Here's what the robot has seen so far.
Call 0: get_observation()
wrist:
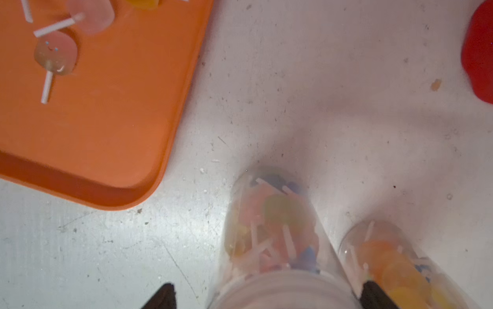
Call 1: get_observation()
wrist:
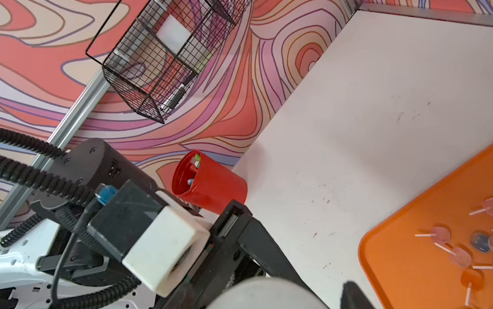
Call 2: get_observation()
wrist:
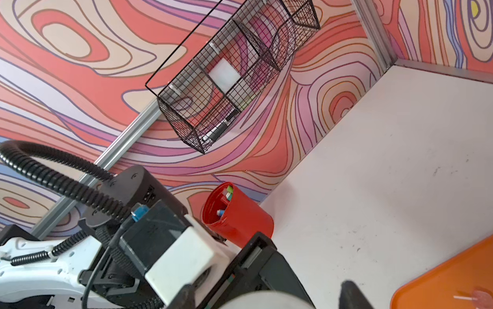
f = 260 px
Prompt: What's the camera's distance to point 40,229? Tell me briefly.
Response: 27.6 inches from the camera.

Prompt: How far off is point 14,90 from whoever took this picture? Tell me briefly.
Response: Approximately 23.1 inches.

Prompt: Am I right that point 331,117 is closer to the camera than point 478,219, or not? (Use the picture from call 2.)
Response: No.

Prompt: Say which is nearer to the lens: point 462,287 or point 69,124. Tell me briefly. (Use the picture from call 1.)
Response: It's point 462,287.

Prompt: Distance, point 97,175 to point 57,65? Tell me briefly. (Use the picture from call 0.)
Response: Just about 2.7 inches.

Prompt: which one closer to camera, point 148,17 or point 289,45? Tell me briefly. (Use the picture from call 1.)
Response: The closer one is point 148,17.

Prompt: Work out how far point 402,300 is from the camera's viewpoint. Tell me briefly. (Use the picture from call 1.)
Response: It's roughly 13.9 inches from the lens.

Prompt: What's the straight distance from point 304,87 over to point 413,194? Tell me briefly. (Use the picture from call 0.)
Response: roughly 4.4 inches

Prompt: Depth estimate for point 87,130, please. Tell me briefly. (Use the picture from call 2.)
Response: About 25.8 inches from the camera.

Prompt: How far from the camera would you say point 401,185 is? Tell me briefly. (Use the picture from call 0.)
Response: Depth: 7.3 inches.

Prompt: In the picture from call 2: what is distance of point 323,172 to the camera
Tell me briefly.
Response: 26.6 inches.

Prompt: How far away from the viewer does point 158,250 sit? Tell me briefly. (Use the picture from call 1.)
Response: It's 5.0 inches away.

